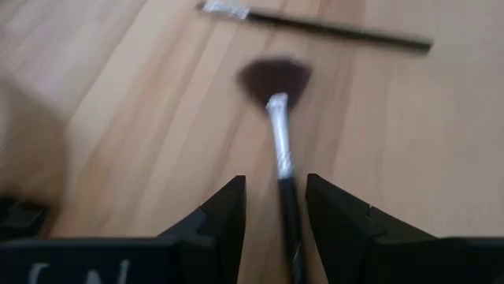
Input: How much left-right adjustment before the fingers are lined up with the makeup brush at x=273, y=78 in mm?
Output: left: 1 millimetre
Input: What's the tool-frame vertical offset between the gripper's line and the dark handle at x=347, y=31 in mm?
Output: up: 65 millimetres
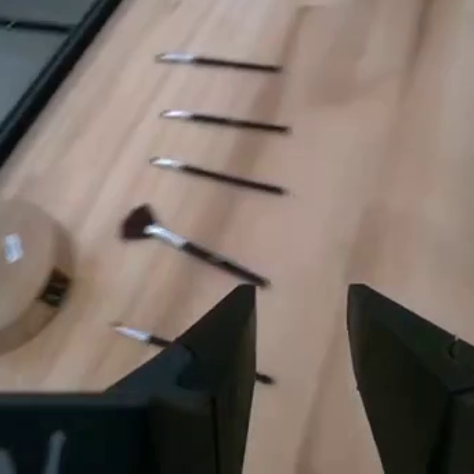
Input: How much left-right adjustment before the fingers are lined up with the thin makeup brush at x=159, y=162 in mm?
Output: left: 112 millimetres
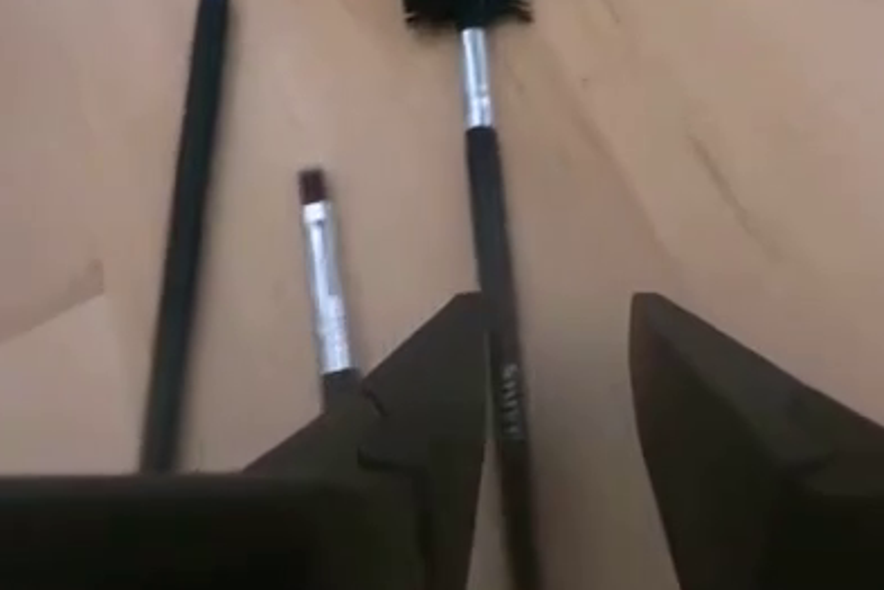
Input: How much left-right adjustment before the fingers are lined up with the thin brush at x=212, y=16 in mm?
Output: left: 69 millimetres
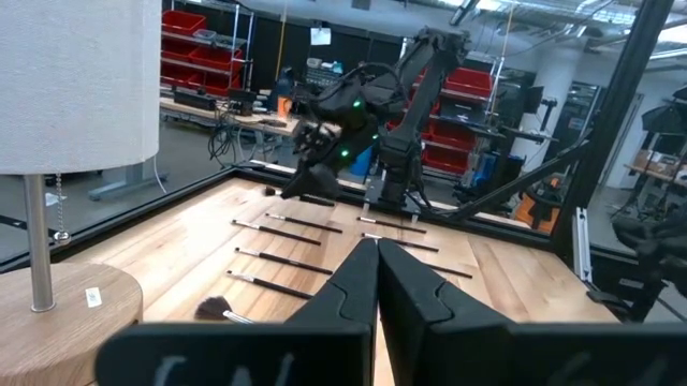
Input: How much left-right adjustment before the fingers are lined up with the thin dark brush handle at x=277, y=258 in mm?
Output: left: 107 millimetres
